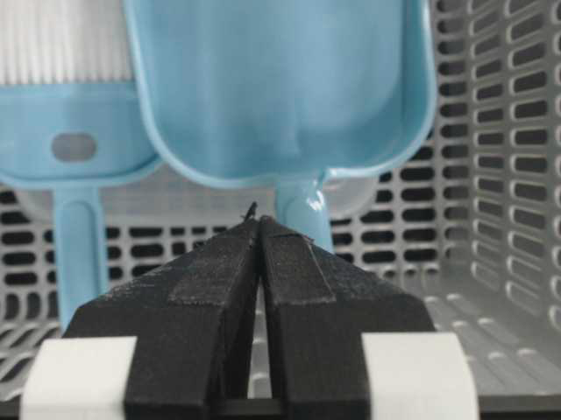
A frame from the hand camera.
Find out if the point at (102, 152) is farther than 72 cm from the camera No.
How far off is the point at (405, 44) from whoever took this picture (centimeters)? 31.6
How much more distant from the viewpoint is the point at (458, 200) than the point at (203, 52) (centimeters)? 9.0
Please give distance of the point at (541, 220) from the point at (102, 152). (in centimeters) 24.5
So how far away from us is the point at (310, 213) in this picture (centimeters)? 28.3
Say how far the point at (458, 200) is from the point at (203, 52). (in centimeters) 20.6
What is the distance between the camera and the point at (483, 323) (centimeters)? 34.2
